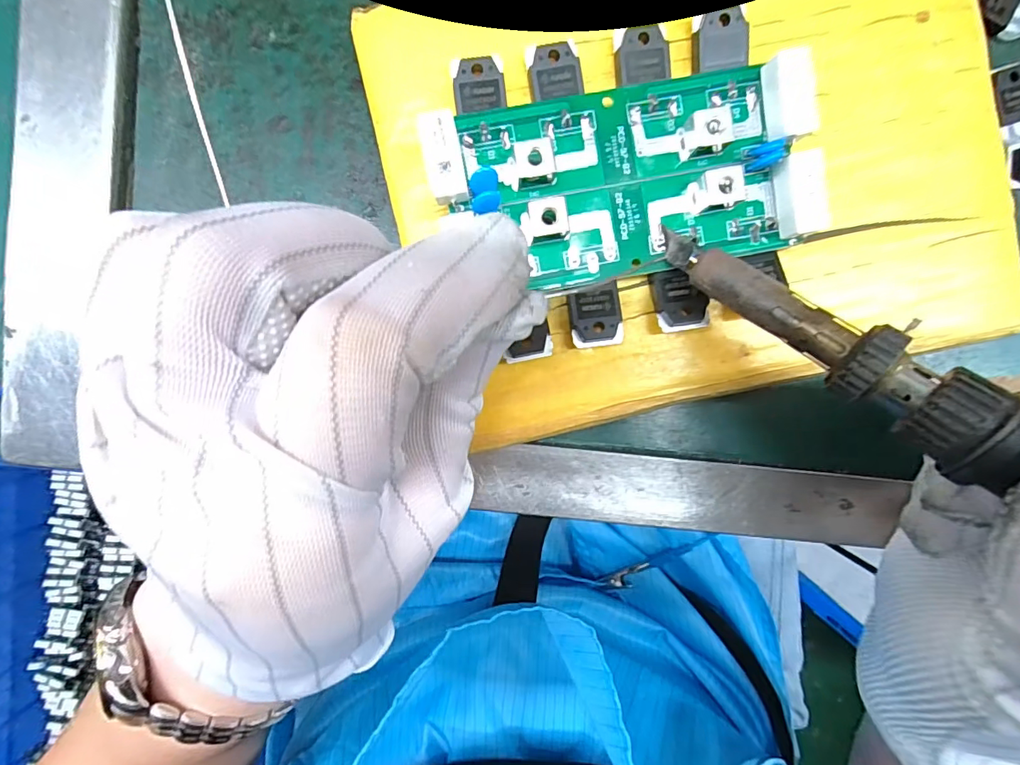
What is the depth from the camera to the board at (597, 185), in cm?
13.7
